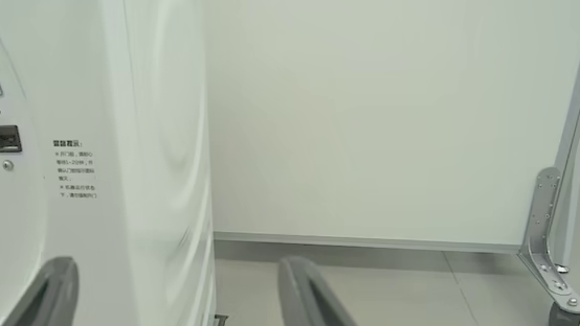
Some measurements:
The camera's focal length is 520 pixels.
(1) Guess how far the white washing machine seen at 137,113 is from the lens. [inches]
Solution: Approx. 16.1 in
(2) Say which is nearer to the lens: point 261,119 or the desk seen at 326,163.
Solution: The camera can't see the desk from here.
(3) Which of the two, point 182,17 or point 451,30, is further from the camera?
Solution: Point 451,30
